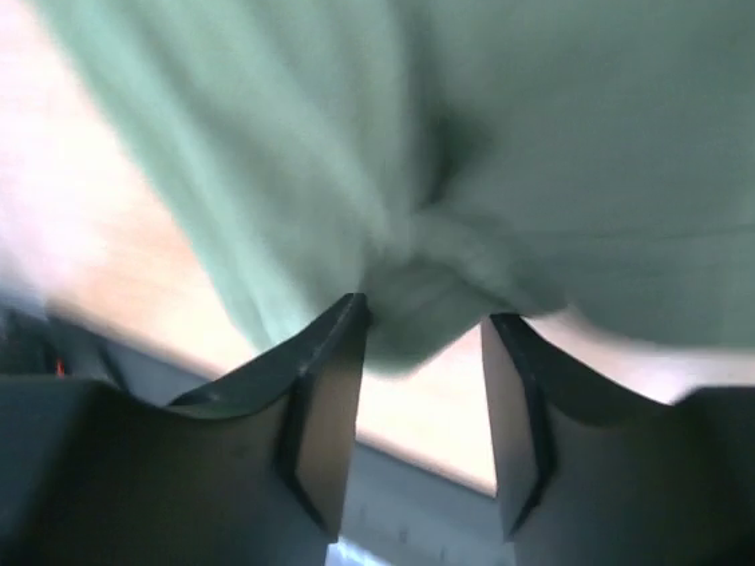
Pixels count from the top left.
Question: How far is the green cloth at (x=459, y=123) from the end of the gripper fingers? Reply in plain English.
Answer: The straight-line distance between the gripper tips and the green cloth at (x=459, y=123) is 2.1 in.

